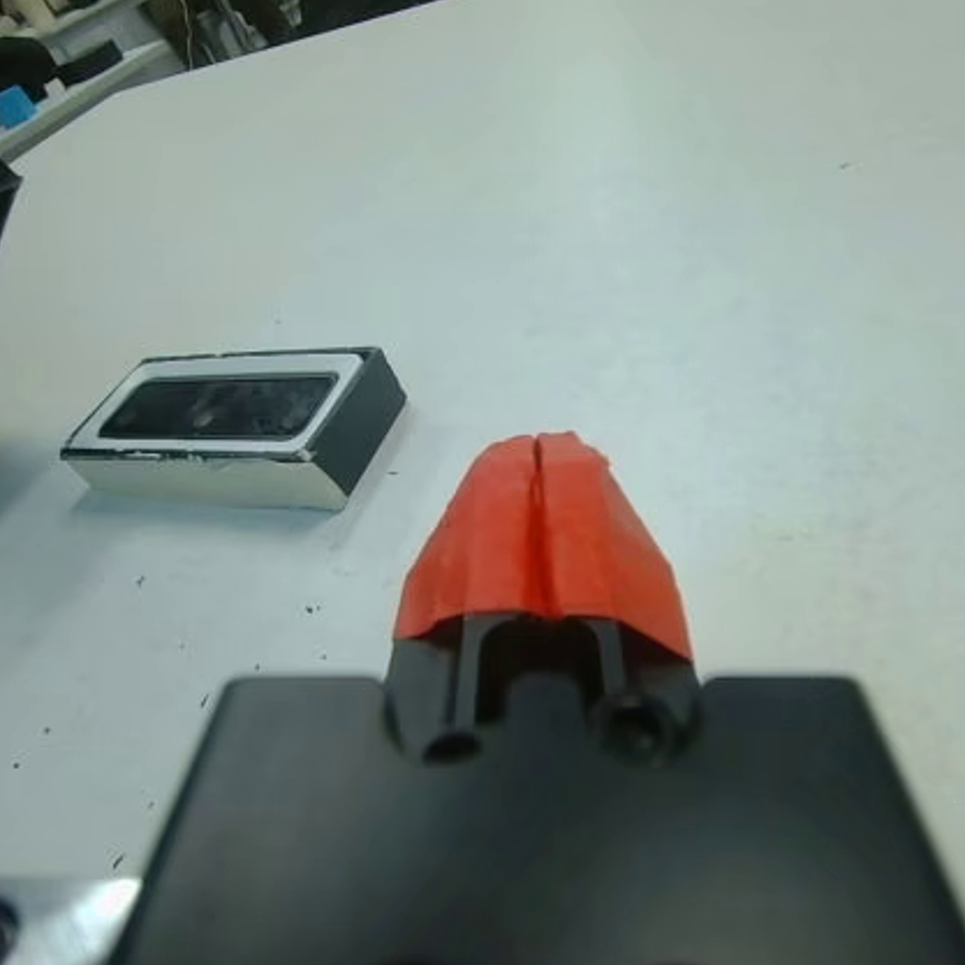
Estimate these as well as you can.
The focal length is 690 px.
Operator: camera to the box seen at (237, 426) distance pls
Robot: Looks like 20.4 cm.
Operator: How long is the box seen at (237, 426)?
Robot: 10.5 cm end to end.
